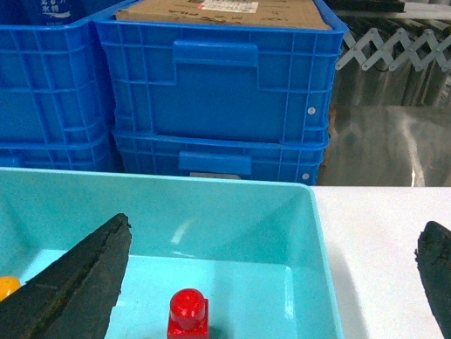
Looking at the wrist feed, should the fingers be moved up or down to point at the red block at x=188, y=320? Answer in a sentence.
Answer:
The gripper, to aim squarely at the red block at x=188, y=320, must move in the image down.
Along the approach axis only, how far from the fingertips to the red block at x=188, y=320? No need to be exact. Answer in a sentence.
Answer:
Along the gripper's pointing direction, the red block at x=188, y=320 lies ahead of the fingertips by 8 centimeters.
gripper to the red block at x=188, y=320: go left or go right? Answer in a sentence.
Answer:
Compared with the jaws, the red block at x=188, y=320 is off to the left.
